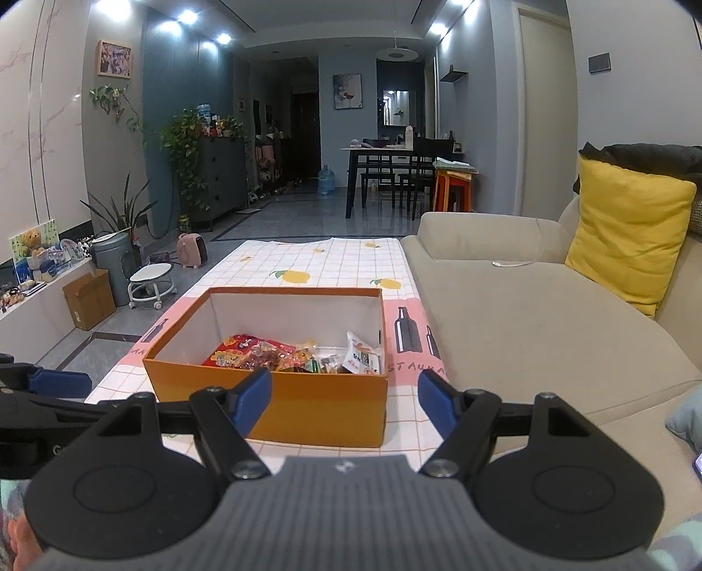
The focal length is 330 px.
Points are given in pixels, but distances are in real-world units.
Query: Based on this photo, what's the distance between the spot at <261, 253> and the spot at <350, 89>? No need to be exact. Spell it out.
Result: Four hundred fifty-six centimetres
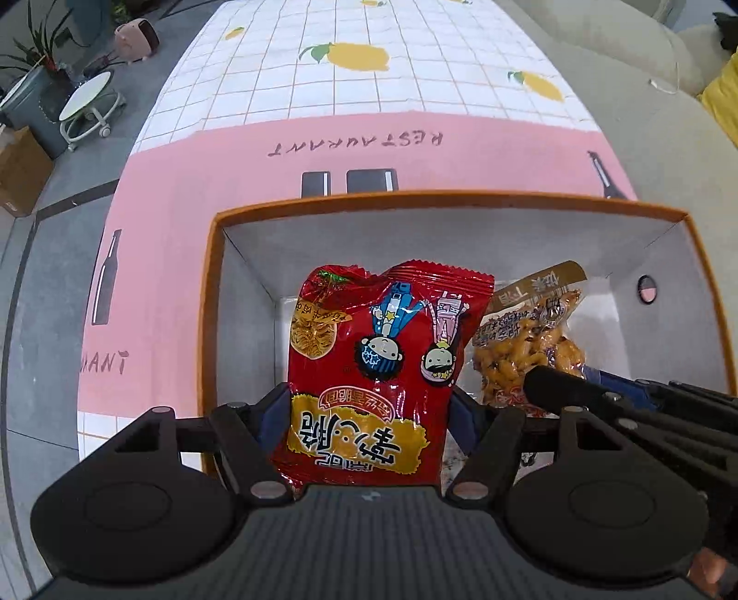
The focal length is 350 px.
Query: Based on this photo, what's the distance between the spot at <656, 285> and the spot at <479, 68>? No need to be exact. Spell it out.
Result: Thirty-five centimetres
